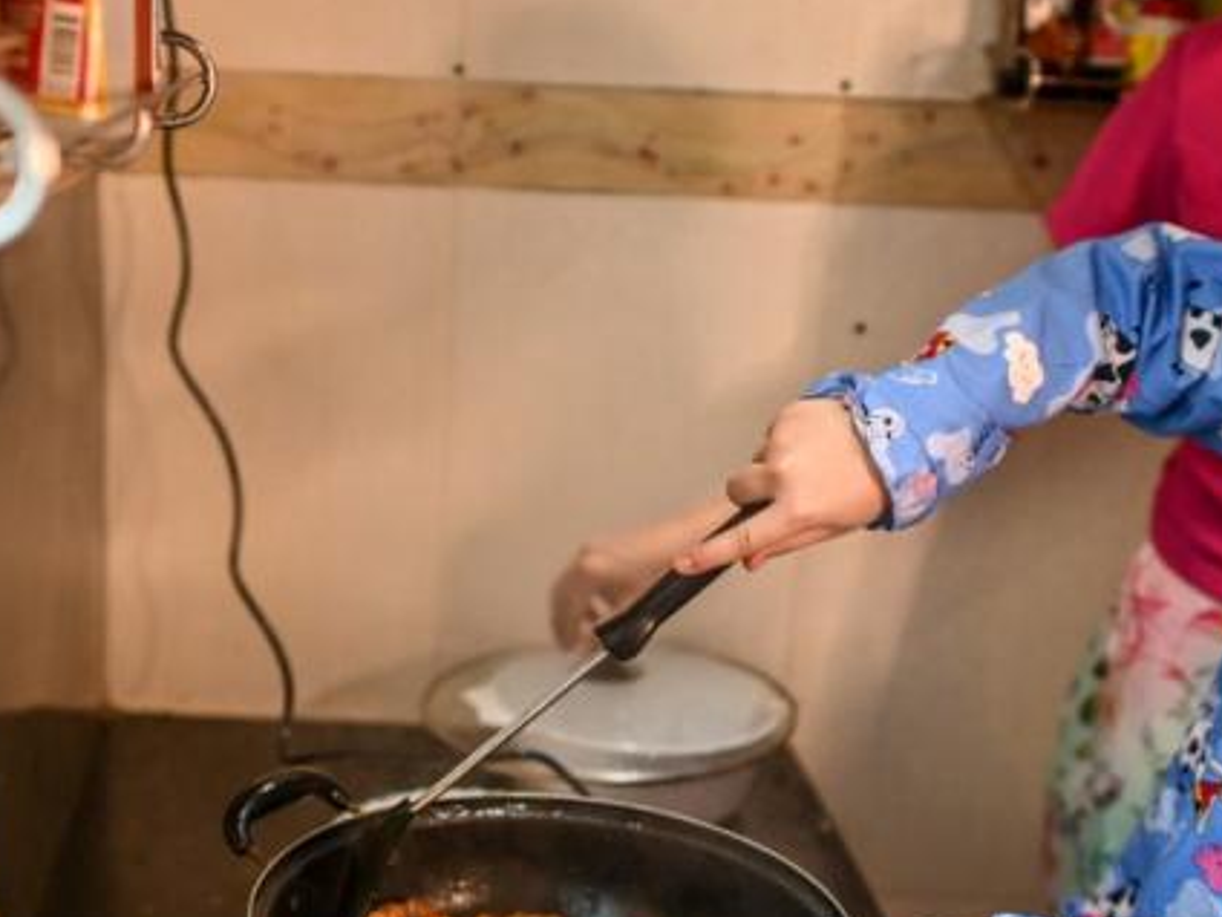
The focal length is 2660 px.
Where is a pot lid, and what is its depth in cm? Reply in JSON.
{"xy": [618, 713], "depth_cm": 175.7}
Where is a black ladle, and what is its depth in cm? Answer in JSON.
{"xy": [407, 808], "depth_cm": 137.5}
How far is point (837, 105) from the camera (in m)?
1.880
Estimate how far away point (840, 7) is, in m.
1.862
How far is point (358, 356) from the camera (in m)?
1.926
